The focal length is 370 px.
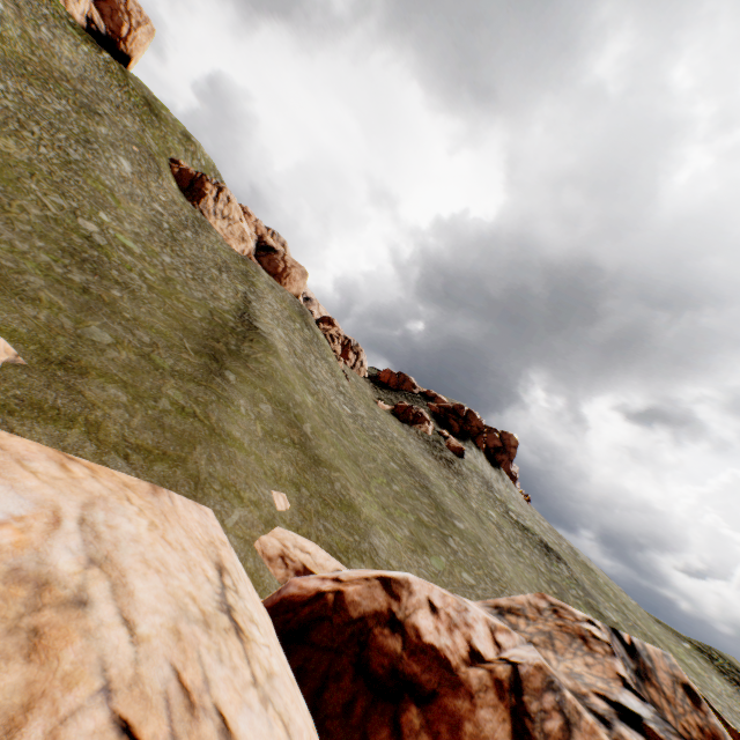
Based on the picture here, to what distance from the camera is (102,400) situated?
12.7 metres

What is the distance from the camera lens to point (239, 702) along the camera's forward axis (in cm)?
312

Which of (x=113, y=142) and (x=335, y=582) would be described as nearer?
(x=335, y=582)

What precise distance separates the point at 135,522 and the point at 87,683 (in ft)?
6.39

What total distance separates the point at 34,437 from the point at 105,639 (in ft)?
34.0

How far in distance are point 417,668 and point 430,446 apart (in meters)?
42.4

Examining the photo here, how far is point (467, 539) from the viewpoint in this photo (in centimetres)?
2788

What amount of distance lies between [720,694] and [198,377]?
62759 mm

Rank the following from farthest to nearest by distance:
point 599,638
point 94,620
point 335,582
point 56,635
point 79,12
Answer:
point 79,12 → point 599,638 → point 335,582 → point 94,620 → point 56,635

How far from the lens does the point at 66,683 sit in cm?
206

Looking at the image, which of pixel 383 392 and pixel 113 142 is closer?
pixel 113 142

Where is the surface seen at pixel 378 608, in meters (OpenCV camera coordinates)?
(0.18, 4.95, 7.67)

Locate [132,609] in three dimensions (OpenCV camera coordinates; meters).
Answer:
(-1.82, 1.84, 2.84)

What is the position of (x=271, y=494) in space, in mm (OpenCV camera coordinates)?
(-4154, 5223, 15547)

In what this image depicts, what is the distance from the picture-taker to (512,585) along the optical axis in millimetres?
25719

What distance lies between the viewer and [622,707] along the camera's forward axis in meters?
8.29

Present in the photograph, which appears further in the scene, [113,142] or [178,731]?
[113,142]

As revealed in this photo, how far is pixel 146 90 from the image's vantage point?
206ft

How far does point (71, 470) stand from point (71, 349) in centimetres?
1313

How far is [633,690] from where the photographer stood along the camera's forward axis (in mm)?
8844

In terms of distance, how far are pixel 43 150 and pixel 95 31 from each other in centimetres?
5032

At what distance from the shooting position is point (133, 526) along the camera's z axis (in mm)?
3787

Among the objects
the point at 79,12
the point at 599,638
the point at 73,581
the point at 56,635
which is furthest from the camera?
the point at 79,12
